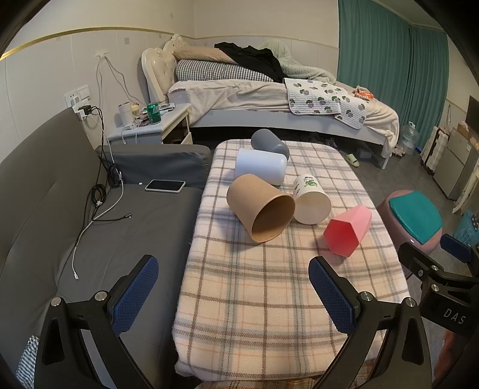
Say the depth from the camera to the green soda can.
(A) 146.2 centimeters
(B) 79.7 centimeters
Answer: B
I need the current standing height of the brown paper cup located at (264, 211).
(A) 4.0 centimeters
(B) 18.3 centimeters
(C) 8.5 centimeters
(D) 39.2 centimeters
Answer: C
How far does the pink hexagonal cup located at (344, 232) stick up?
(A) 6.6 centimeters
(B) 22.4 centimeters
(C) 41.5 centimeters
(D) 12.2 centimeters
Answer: A
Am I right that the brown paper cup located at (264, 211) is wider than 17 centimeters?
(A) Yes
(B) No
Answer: B
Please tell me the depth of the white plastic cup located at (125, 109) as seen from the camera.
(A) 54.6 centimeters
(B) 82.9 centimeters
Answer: B
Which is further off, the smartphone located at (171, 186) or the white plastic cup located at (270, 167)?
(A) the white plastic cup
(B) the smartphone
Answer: B
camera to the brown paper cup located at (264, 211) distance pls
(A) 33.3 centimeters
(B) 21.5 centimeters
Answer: A
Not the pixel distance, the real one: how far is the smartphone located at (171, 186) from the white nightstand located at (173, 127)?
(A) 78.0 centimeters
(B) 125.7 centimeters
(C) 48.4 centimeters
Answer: C
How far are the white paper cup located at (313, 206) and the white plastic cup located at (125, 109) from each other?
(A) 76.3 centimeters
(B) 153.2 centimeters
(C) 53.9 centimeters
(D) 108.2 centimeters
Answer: D
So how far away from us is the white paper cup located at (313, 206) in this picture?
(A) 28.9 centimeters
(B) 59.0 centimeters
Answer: A
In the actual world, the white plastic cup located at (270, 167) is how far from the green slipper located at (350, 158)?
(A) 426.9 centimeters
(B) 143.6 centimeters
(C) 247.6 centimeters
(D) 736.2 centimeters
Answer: B
